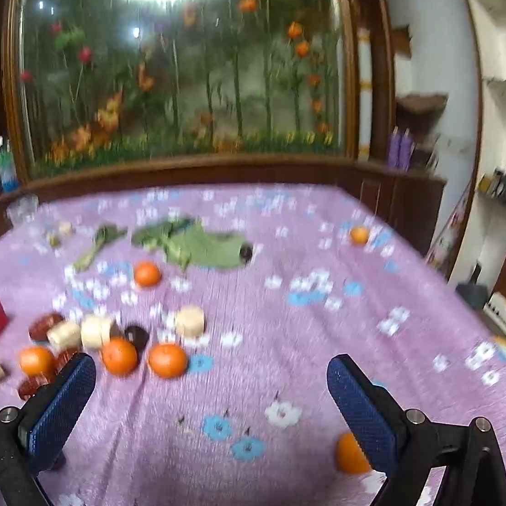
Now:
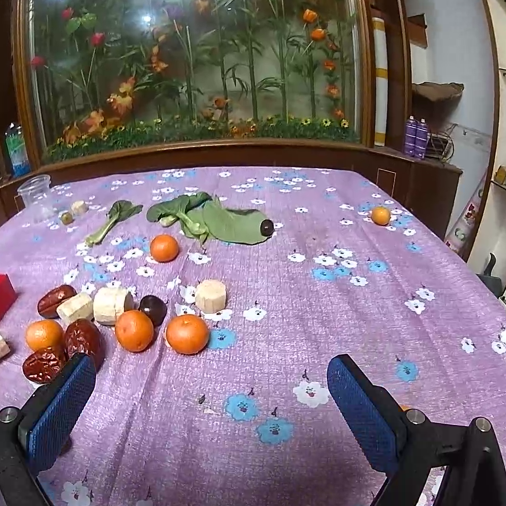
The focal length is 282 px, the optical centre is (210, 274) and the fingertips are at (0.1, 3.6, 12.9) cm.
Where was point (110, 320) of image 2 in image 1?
[97, 346]
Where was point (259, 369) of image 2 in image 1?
[234, 392]
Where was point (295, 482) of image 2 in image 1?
[266, 495]
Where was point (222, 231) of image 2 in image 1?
[203, 256]
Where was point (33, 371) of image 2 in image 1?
[27, 393]
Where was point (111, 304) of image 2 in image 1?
[97, 332]
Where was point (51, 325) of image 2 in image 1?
[43, 351]
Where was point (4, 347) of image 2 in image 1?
out of view
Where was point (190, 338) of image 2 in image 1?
[170, 364]
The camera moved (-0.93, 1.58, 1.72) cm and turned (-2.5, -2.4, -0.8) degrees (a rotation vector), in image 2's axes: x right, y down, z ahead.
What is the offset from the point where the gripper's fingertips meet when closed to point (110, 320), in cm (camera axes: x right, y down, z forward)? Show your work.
Match in image 1: (97, 346)
Lens distortion: too large to triangulate
Depth by eye: about 23.5 cm
Right of the camera: about -8.8 cm
Down from the camera: about 4.1 cm
From the fingertips = (right, down, depth) - fingertips = (-8.8, 4.1, 23.5) - (0.1, 3.6, 12.9) = (-8.9, 0.5, 10.6) cm
Between the fingers? no
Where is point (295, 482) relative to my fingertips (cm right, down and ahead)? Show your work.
Match in image 1: (266, 495)
Lens distortion: too large to triangulate
Depth by eye: about 12.6 cm
Right of the camera: about 5.0 cm
Down from the camera: about 12.2 cm
From the fingertips = (right, down, depth) - fingertips = (5.0, 12.2, 12.6) - (0.1, 3.6, 12.9) = (4.9, 8.6, -0.3) cm
Between the fingers? no
